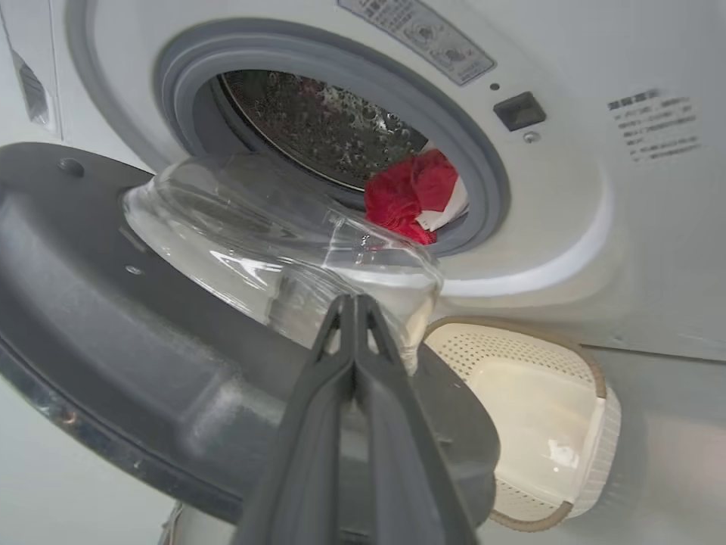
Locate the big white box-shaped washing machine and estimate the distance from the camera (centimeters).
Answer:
(688,228), 21.5 centimeters

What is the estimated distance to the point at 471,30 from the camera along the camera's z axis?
191 mm

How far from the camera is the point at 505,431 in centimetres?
56.0

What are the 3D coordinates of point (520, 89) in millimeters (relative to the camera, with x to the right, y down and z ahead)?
(82, -95, 206)

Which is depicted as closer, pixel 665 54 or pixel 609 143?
pixel 665 54

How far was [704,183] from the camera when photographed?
0.612 feet

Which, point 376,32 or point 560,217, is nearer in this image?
point 376,32

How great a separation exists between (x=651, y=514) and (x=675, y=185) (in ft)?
1.374

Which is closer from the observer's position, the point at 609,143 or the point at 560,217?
the point at 609,143

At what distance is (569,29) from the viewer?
0.168 metres

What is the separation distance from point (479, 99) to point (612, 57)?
69mm

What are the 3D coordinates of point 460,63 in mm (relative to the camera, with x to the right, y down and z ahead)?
(51, -110, 209)

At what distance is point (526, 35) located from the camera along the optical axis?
7.13 inches

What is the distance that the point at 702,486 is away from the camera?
0.399 m

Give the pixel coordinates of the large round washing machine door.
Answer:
(104, 332)

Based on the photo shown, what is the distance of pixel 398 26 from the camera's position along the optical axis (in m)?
0.204

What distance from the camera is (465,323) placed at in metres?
0.531

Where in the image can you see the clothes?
[408, 194]

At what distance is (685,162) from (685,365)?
26.4cm

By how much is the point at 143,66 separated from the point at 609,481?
2.251 feet
